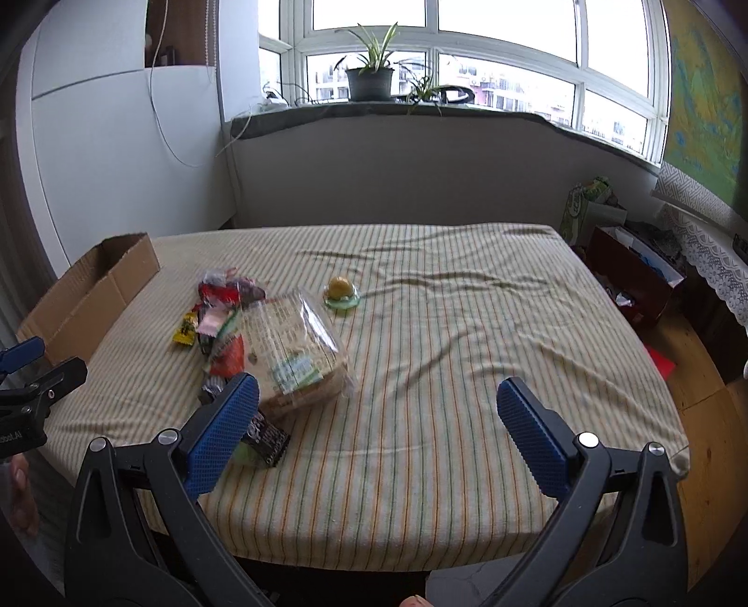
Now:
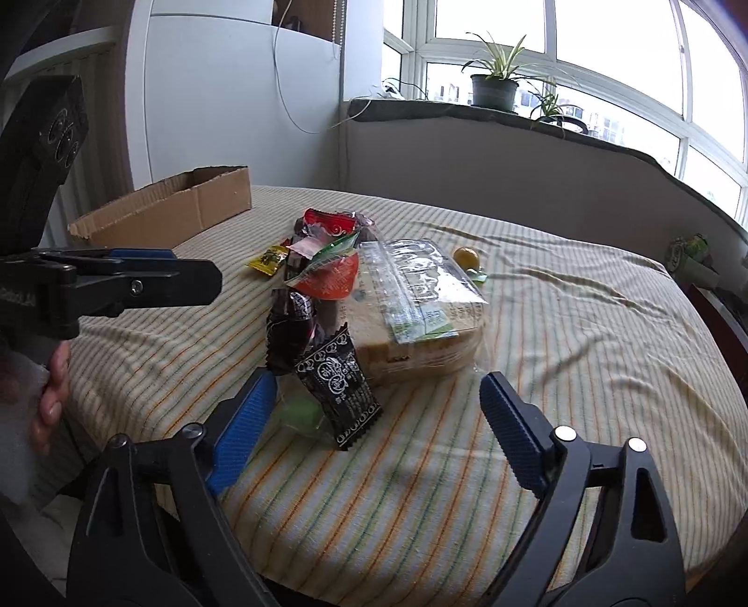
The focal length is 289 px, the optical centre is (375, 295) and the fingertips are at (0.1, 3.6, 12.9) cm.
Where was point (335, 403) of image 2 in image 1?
[256, 443]
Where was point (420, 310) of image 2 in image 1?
[294, 363]
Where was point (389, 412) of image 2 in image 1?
[295, 435]
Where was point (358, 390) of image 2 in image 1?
[268, 430]
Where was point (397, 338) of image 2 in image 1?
[282, 390]
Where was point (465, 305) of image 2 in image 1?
[324, 353]
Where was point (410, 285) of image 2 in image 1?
[286, 343]
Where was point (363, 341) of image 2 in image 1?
[261, 396]
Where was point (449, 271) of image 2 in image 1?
[313, 323]
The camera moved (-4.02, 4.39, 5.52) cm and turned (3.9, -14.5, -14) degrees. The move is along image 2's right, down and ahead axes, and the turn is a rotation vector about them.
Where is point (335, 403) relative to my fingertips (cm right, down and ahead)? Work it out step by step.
Match in image 1: (256, 443)
Lens distortion: too large to triangulate
Depth by eye ~ 10.5 cm
Right of the camera ~ -1.5 cm
Down from the camera ~ 4.2 cm
From the fingertips = (right, down, depth) - fingertips = (-1.5, 4.2, 10.5) - (0.1, 3.6, 12.9) = (-1.6, 0.6, -2.4) cm
Between the fingers? yes
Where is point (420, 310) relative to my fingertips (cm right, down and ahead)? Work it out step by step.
Match in image 1: (294, 363)
Lens distortion: too large to triangulate
Depth by eye ~ 13.5 cm
Right of the camera = (x - centre x) * depth / focal length = (420 - 375) * 13.5 / 289 = 2.1 cm
Down from the camera = (y - centre y) * depth / focal length = (310 - 295) * 13.5 / 289 = 0.7 cm
From the fingertips = (right, down, depth) - fingertips = (2.1, 0.7, 13.5) - (0.1, 3.6, 12.9) = (2.0, -2.9, 0.6) cm
Between the fingers? no
